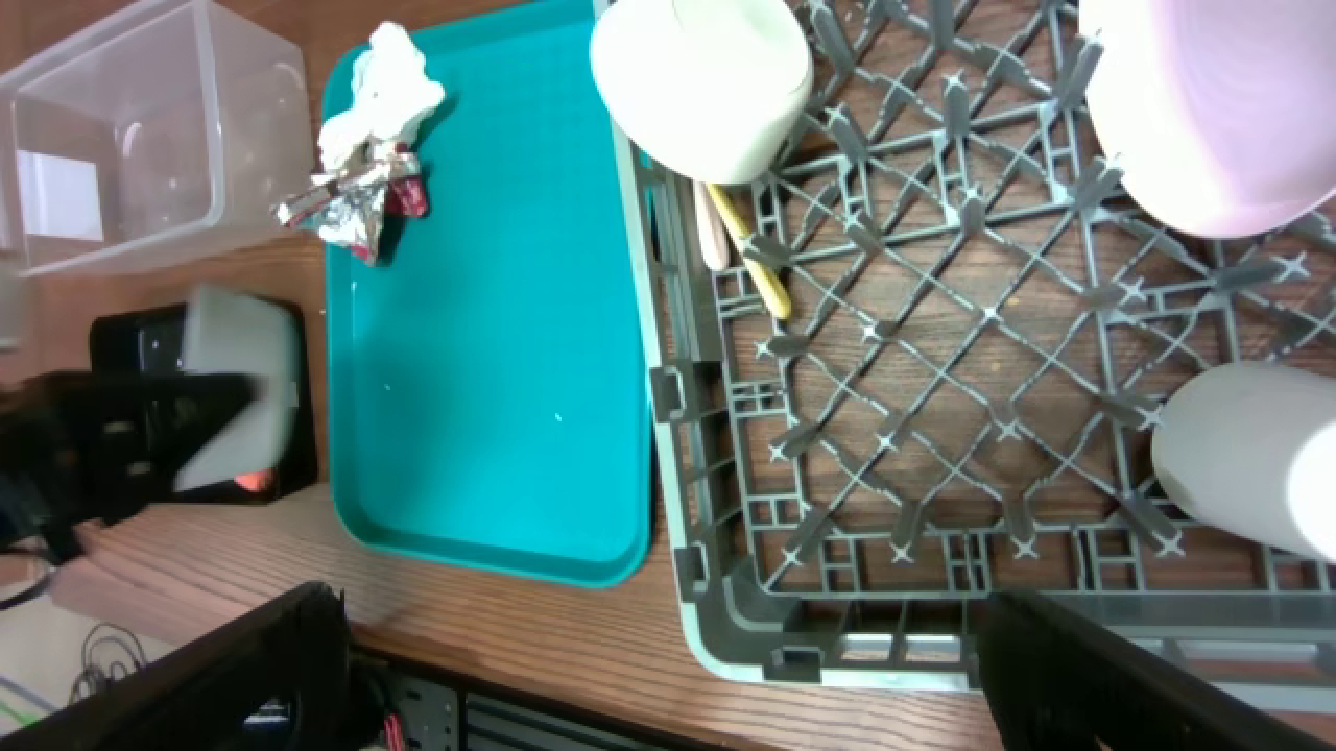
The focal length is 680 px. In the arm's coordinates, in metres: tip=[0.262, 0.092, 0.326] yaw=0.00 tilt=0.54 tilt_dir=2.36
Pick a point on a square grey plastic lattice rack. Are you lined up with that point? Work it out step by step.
Square grey plastic lattice rack: pixel (902, 434)
Going straight down, the gripper lands at: (884, 402)
Gap right in the image ≈ 0.011 m
Gap up in the image ≈ -0.018 m
Image right, in the arm's axes = (cos(yaw), sin(yaw)) = (cos(0.00), sin(0.00)) = (1.000, 0.000)
Image up, in the arm's axes = (-sin(yaw), cos(yaw)) = (0.000, 1.000)
Move = gap right * image right + gap up * image up = 0.011 * (1.000, 0.000) + (-0.018) * (0.000, 1.000) = (0.011, -0.018) m
Target = tip + move = (0.262, 0.092) + (0.011, -0.018) = (0.273, 0.074) m
Length of the move = sqrt(0.011^2 + (-0.018)^2) = 0.021 m
Lined up (within 0.02 m)? 0.021 >= 0.02, so no
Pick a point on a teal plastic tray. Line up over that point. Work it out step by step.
Teal plastic tray: pixel (489, 403)
Going straight down, the gripper lands at: (884, 402)
Gap right in the image ≈ -0.290 m
Gap up in the image ≈ -0.015 m
Image right, in the arm's axes = (cos(yaw), sin(yaw)) = (cos(0.00), sin(0.00)) = (1.000, 0.000)
Image up, in the arm's axes = (-sin(yaw), cos(yaw)) = (0.000, 1.000)
Move = gap right * image right + gap up * image up = -0.290 * (1.000, 0.000) + (-0.015) * (0.000, 1.000) = (-0.290, -0.015) m
Target = tip + move = (0.262, 0.092) + (-0.290, -0.015) = (-0.028, 0.077) m
Length of the move = sqrt((-0.290)^2 + (-0.015)^2) = 0.290 m
Already lined up (within 0.02 m)? 0.290 >= 0.02, so no
